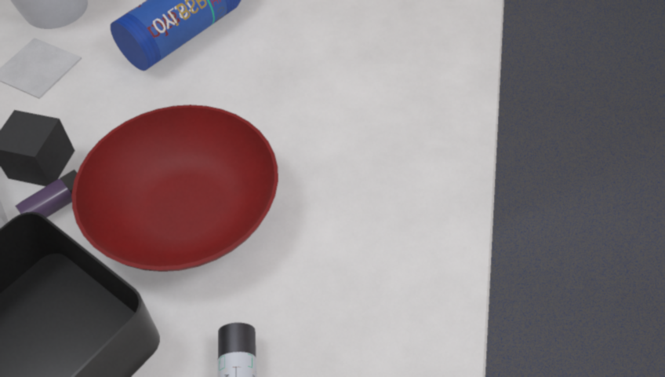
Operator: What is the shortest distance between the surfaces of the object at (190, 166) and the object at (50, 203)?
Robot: Approx. 1.4 cm.
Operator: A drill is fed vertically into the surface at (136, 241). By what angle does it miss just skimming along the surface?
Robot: Approx. 62°.
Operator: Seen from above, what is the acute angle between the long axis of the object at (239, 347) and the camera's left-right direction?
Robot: Approx. 85°.
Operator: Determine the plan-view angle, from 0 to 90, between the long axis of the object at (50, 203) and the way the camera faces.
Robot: Approx. 50°.
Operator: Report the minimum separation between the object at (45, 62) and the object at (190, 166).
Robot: Approx. 12.0 cm.
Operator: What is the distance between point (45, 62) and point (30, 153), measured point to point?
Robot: Approx. 15.3 cm.
